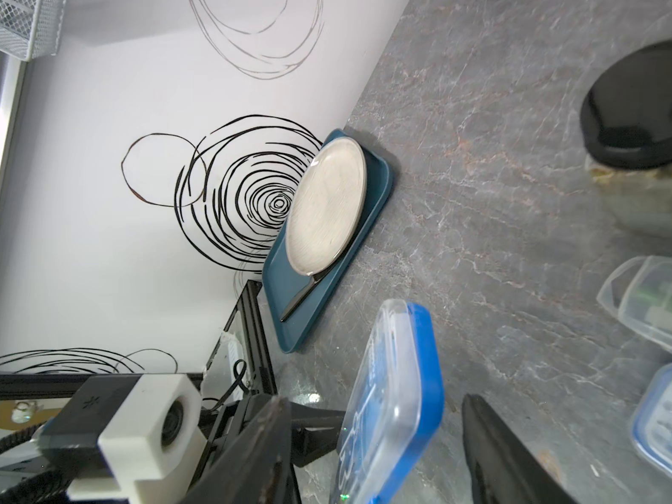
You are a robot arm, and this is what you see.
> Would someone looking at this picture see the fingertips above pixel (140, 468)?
yes
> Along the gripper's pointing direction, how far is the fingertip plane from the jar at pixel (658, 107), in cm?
4.8
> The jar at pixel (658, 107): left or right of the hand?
right
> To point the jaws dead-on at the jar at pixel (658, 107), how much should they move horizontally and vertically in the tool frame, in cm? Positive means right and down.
9.8, -8.4
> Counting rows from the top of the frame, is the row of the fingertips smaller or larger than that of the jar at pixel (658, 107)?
larger
